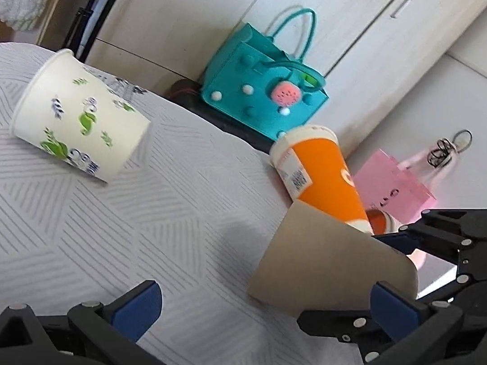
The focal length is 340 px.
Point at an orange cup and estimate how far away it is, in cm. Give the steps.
Location: (308, 160)
Endpoints: (291, 197), (349, 174)
Size in pixels = sqrt((349 - 291)**2 + (197 - 174)**2) = 62 px
Physical size ~ 6.7 cm
Depth = focal length * physical size / size in pixels = 340 * 6.7 / 62 = 36.7 cm
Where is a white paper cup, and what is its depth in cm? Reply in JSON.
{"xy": [68, 113], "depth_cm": 16.8}
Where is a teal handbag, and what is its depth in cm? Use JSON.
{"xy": [255, 83], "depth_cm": 79.0}
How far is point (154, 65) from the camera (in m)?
0.86
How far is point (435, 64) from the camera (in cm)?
113.0
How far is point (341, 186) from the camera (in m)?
0.34
